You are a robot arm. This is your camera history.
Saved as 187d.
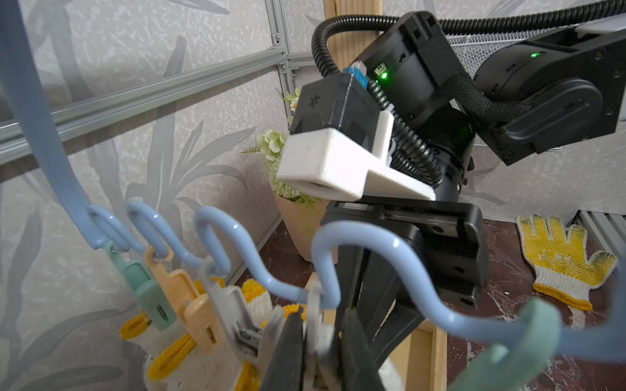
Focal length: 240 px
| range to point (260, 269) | 101 mm |
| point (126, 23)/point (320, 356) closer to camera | point (320, 356) |
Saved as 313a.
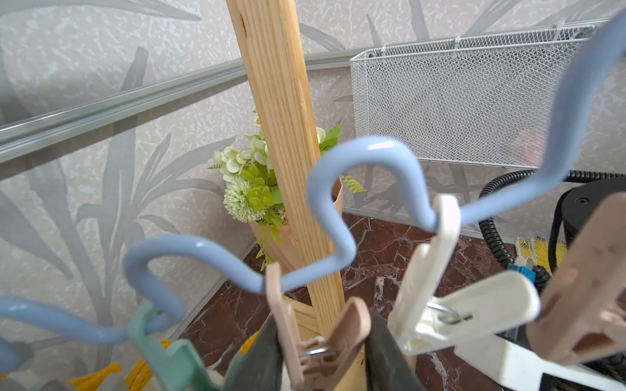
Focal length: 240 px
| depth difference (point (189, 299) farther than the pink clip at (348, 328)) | 467 mm |
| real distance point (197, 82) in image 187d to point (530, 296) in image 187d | 690 mm |
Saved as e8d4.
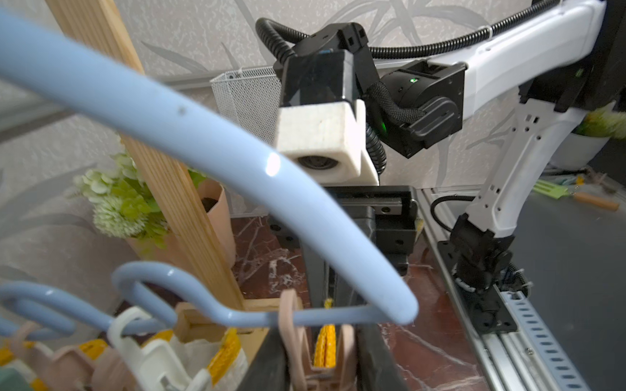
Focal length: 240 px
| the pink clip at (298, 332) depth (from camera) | 76 mm |
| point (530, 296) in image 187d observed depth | 424 mm |
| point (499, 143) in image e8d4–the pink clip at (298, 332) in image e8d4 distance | 806 mm |
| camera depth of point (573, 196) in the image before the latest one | 164 mm |
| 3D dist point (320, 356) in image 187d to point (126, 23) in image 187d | 468 mm |
